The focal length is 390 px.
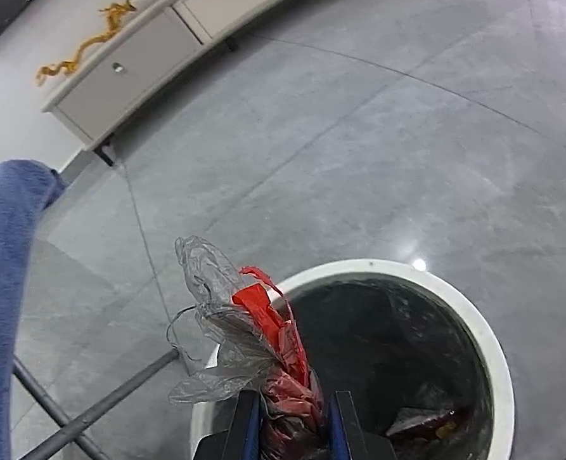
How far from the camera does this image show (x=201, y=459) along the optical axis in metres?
0.078

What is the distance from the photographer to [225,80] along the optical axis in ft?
4.783

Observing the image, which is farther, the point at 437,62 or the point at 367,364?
the point at 437,62

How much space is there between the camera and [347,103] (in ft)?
3.087

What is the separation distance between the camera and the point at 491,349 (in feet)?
0.690

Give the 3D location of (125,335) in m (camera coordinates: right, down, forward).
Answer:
(-0.366, 0.233, 0.828)

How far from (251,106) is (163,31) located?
58.9 cm

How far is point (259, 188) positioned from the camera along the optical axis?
2.934ft

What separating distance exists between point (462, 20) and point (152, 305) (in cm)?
116.8

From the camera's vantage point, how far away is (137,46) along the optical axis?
1360 mm

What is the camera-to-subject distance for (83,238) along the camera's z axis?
128.0 centimetres

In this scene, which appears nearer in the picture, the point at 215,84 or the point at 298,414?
the point at 298,414

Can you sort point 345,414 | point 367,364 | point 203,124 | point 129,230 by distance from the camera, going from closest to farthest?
point 345,414, point 367,364, point 129,230, point 203,124

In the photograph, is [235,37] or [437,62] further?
[235,37]

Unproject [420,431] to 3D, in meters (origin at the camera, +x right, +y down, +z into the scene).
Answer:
(0.151, 0.214, 0.365)

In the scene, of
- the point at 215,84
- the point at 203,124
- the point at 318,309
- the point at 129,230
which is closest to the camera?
the point at 318,309

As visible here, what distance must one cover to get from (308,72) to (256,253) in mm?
684

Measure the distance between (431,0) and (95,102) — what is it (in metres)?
1.306

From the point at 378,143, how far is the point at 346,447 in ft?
2.520

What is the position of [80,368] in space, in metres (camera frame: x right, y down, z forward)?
(-0.523, 0.330, 0.856)

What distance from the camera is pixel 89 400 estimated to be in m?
0.767

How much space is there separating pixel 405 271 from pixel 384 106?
681mm

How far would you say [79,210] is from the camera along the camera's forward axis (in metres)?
1.474
